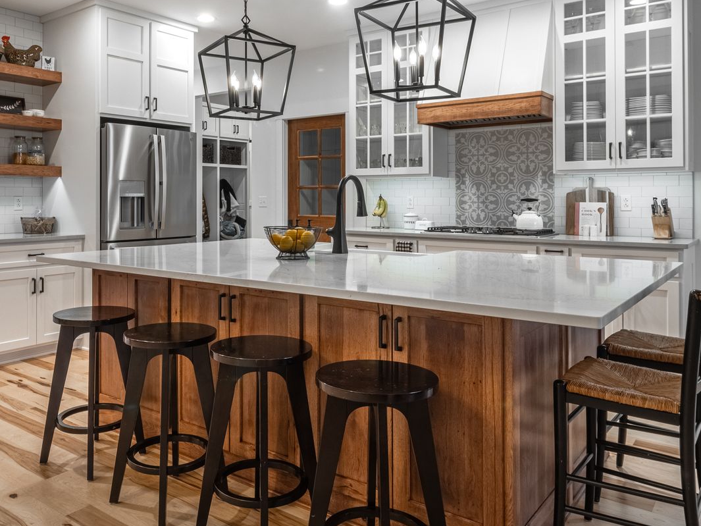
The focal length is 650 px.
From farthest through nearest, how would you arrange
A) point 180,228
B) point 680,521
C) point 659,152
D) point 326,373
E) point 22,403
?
1. point 180,228
2. point 659,152
3. point 22,403
4. point 680,521
5. point 326,373

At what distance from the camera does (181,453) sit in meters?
2.91

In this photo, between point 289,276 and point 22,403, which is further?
point 22,403

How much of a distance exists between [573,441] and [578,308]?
3.93 feet

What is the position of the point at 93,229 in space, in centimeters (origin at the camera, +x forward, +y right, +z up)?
(468, -192, 25)

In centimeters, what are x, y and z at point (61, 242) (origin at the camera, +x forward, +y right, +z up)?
(464, -215, 15)

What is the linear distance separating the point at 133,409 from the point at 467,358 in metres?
1.27

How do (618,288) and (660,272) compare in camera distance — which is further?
(660,272)

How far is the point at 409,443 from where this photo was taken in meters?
2.23

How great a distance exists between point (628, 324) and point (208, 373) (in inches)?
117

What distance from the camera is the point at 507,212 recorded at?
5421mm

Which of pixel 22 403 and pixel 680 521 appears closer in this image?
pixel 680 521

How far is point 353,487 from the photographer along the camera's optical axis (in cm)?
239

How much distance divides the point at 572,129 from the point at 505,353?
10.4ft

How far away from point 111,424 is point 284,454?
2.89 ft

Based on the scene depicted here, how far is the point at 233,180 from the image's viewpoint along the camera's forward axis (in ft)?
21.7

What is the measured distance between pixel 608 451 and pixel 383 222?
10.3ft

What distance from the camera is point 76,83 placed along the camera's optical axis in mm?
4704

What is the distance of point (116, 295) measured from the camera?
3175 millimetres

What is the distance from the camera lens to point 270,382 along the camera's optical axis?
8.42ft

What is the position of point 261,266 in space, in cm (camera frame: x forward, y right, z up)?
(265, -37, -1)

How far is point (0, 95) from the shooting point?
15.5 ft

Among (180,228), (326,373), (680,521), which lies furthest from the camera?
(180,228)
